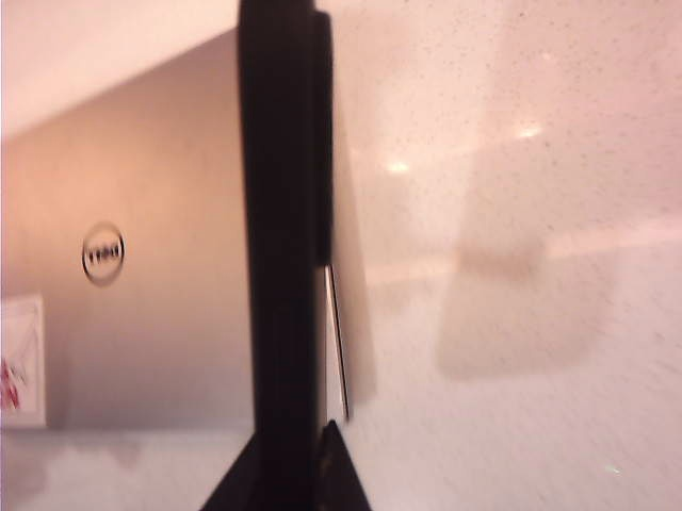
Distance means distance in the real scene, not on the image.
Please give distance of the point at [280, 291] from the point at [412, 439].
18.8 centimeters.
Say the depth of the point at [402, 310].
23.9 centimeters.
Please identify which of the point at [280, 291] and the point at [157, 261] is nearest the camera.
The point at [280, 291].
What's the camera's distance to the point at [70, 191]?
33.0 centimeters.
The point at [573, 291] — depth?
20.5 centimeters.
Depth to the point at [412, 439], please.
23.3 centimeters.
